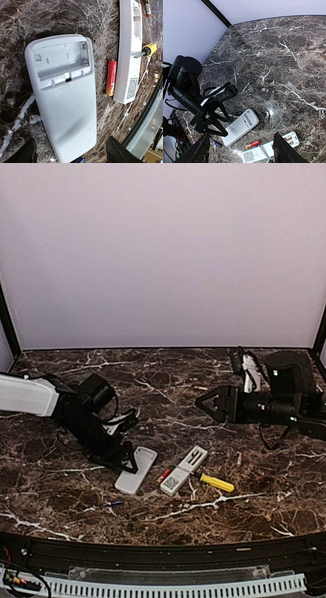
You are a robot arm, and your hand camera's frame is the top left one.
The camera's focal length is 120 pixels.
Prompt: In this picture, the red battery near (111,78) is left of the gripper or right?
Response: Right

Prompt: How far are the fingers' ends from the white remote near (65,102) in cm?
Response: 3.9 centimetres

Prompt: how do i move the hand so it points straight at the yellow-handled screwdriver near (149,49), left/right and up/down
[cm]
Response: 12.3 centimetres to the right; 7.3 centimetres up

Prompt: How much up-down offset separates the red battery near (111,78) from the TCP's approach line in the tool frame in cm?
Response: 3.7 centimetres up

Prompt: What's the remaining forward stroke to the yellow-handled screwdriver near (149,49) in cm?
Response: 9.3 centimetres

